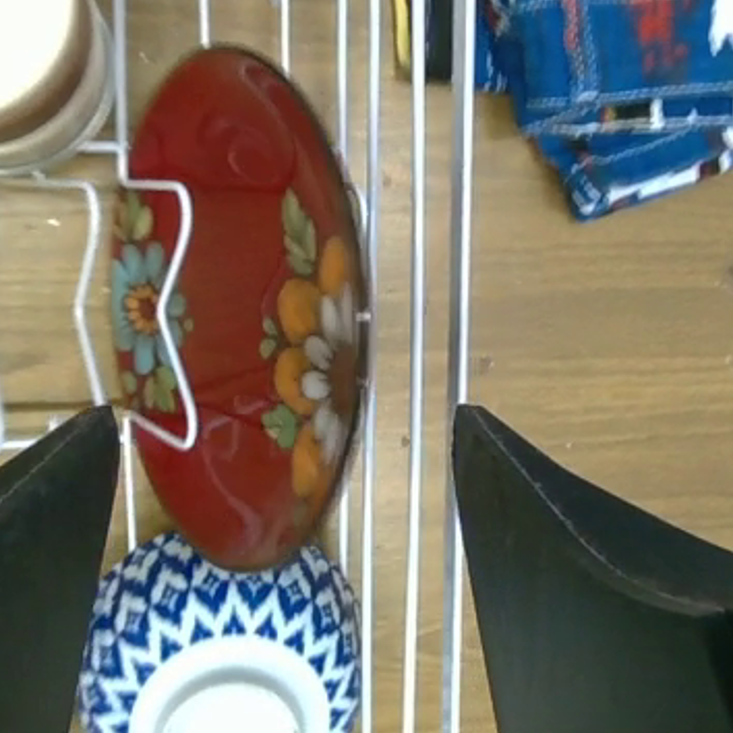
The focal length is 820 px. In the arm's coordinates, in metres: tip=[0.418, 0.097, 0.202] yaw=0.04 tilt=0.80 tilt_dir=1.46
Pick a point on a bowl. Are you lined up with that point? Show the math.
Bowl: at (220, 676)
Where the gripper would land if it went straight down: (248, 360)
Gap right in the image ≈ -0.010 m
Gap up in the image ≈ -0.109 m
Image right, in the arm's axes = (cos(yaw), sin(yaw)) = (cos(0.04), sin(0.04)) = (0.999, 0.040)
Image up, in the arm's axes = (-sin(yaw), cos(yaw)) = (-0.040, 0.999)
Move = gap right × image right + gap up × image up = -0.010 × (0.999, 0.040) + (-0.109) × (-0.040, 0.999) = (-0.006, -0.109) m
Target = tip + move = (0.418, 0.097) + (-0.006, -0.109) = (0.412, -0.012) m
Distance to move = √((-0.006)² + (-0.109)²) = 0.109 m
Lined up (within 0.02 m)? 0.109 ≥ 0.02, so no
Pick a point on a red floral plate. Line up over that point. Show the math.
Red floral plate: at (266, 303)
Where the gripper would land if it went straight down: (248, 360)
Gap right in the image ≈ 0.005 m
Gap up in the image ≈ 0.017 m
Image right, in the arm's axes = (cos(yaw), sin(yaw)) = (cos(0.04), sin(0.04)) = (0.999, 0.040)
Image up, in the arm's axes = (-sin(yaw), cos(yaw)) = (-0.040, 0.999)
Move = gap right × image right + gap up × image up = 0.005 × (0.999, 0.040) + 0.017 × (-0.040, 0.999) = (0.004, 0.017) m
Target = tip + move = (0.418, 0.097) + (0.004, 0.017) = (0.422, 0.114) m
Distance to move = √(0.004² + 0.017²) = 0.017 m
Lined up before the move (within 0.02 m)? 0.017 < 0.02, so yes
